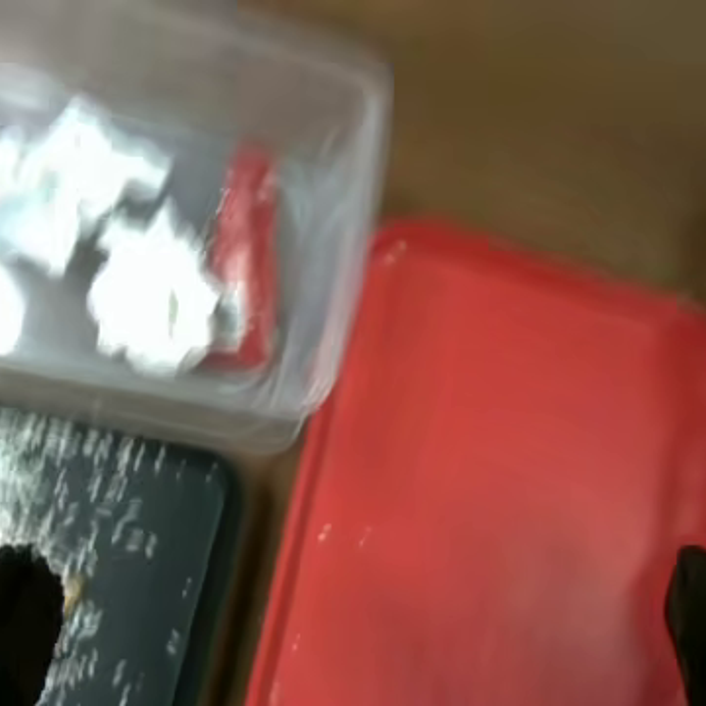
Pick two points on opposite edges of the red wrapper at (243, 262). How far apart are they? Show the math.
Real size: about 14.0 cm
Endpoints: (242, 367), (246, 146)
Apparent size = sqrt((246 - 242)^2 + (367 - 146)^2) = 221 px
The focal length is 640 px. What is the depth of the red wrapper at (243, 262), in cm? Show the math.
Depth = focal length * real size / apparent size = 640 * 14.0 / 221 = 40.5 cm
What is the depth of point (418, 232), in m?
0.421
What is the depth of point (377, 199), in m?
0.432
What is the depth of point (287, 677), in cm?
35.7
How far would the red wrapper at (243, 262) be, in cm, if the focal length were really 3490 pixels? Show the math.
Depth = focal length * real size / apparent size = 3490 * 14.0 / 221 = 221.1 cm
